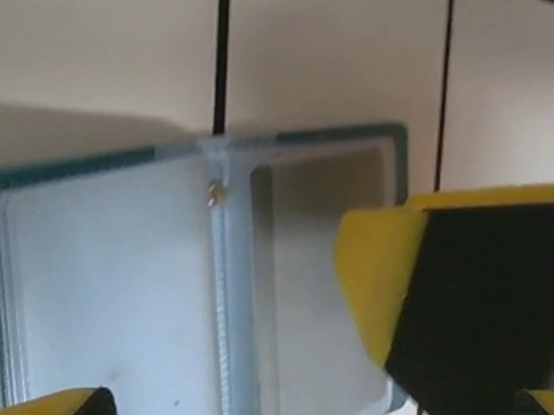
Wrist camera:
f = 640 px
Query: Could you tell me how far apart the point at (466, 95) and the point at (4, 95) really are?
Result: 16.9 cm
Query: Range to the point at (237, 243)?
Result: 16.7 cm
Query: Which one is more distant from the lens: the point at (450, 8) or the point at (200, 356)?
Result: The point at (450, 8)
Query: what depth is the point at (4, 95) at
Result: 13.6 cm
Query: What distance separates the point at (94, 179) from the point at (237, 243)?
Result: 4.4 cm
